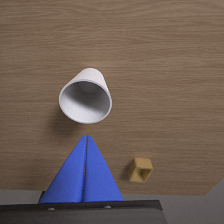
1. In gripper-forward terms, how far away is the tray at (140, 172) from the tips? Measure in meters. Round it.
0.17
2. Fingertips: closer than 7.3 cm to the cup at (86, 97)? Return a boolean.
false
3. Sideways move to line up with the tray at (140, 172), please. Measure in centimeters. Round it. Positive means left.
-18
